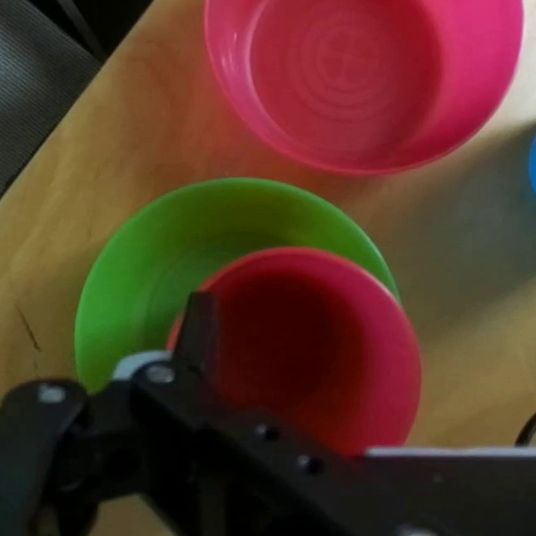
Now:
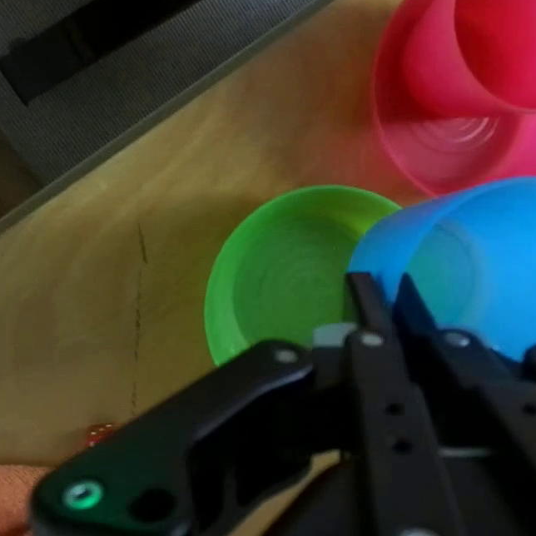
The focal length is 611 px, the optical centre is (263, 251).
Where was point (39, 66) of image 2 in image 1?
hidden
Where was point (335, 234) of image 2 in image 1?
[250, 247]
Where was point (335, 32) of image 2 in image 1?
[174, 22]
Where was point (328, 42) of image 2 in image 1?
[170, 35]
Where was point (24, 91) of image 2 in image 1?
hidden
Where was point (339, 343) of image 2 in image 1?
on the gripper
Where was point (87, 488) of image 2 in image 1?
on the gripper
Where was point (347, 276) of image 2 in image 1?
on the gripper
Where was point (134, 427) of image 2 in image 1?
on the gripper
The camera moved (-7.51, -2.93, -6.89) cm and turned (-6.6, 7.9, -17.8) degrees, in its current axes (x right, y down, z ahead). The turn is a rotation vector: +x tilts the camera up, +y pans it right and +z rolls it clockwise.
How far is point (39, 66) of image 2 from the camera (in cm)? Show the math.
Same point in image 1: hidden, so can't triangulate
Depth ~ 92.2 cm
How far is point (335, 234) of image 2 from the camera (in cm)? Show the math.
Same point in image 1: (250, 247)
Lens distortion: small
Without the rotation = (250, 247) rotated by (6.6, -7.9, 17.8) degrees = (179, 160)
Disparity in x = 179 - 335 = -156 px
Pixels from centre = 179 - 263 = -84 px
Depth = (focal length * move right - pixels from centre * move ahead) / disparity = (611 * (-7.51) - (-84) * (-6.89)) / (-156) = (-4588.61 - 578.76) / (-156) = -5167.37 / (-156) = 33.1 cm
